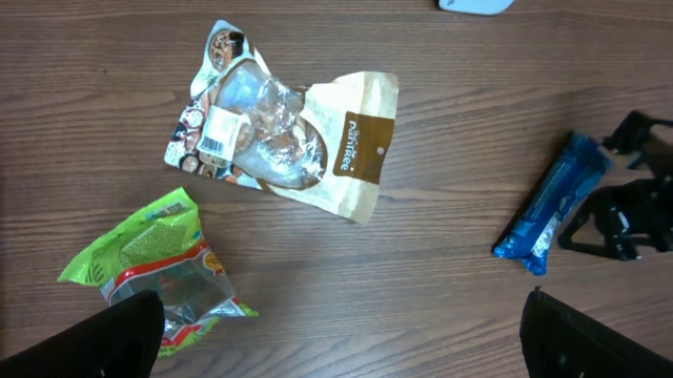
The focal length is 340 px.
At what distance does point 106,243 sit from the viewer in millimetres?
307

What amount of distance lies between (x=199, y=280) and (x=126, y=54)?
254mm

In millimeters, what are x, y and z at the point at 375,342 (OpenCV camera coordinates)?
(43, 174, 388)

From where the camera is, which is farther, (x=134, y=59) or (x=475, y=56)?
(x=475, y=56)

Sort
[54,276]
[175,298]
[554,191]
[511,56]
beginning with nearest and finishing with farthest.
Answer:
[175,298] < [54,276] < [554,191] < [511,56]

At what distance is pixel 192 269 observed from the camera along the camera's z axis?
327 millimetres

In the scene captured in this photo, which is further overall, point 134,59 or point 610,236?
point 134,59

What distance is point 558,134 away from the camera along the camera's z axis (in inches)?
17.11

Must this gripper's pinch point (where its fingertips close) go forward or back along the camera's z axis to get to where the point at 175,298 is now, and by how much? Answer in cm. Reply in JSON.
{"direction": "forward", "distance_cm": 20.4}

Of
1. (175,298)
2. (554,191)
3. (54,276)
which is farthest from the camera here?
(554,191)

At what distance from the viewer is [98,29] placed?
1.178 ft

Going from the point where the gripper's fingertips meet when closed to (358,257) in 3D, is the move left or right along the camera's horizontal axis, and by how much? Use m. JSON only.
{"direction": "right", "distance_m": 0.023}

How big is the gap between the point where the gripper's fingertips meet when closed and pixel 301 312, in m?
0.302

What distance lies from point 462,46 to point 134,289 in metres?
0.440

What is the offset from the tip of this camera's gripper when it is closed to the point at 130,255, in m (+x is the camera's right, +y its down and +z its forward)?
(-0.181, 0.024, 0.202)

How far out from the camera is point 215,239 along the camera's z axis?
0.366 m

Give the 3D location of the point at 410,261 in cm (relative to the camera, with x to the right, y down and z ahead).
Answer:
(8.4, 8.4, 39.8)

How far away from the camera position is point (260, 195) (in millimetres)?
376

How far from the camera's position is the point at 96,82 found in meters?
0.356

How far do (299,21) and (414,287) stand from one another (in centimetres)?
33.6

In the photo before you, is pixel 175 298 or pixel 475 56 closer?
pixel 175 298

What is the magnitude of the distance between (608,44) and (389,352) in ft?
1.607

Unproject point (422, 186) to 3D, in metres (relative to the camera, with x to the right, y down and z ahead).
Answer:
(0.099, -0.004, 0.404)

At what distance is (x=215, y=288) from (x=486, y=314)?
31.3 cm

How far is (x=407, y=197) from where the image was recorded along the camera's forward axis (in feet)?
1.316

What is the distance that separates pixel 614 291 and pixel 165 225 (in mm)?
540

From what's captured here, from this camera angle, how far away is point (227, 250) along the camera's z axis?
0.368 metres
